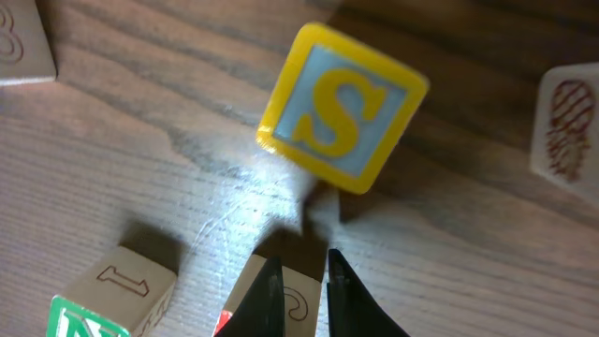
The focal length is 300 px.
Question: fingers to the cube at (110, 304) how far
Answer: About 67 millimetres

